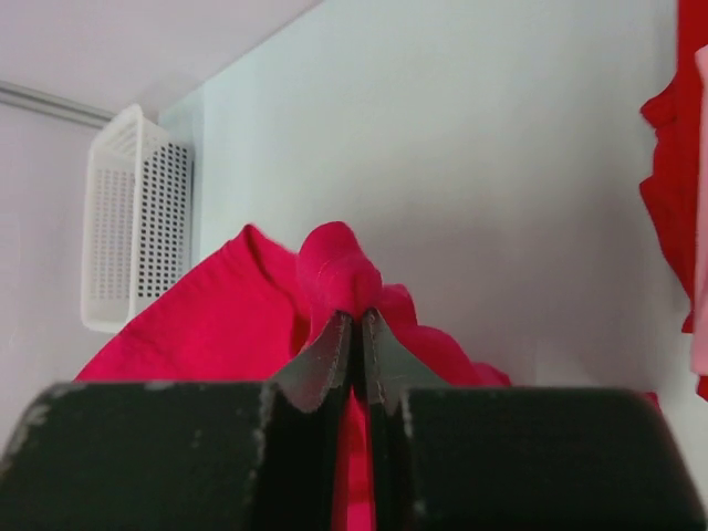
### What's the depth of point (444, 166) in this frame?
15.4 in

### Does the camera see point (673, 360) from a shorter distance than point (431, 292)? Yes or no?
yes

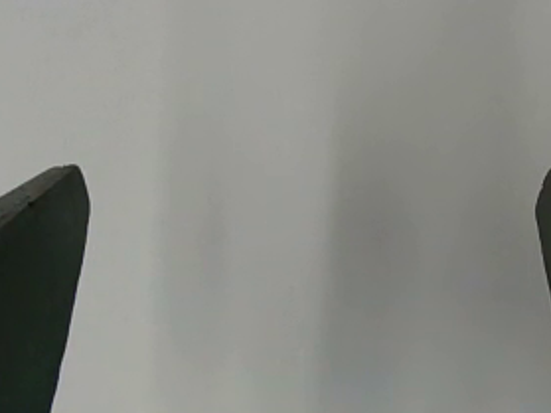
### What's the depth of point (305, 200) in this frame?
11.3 in

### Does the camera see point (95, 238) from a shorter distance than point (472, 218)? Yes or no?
no

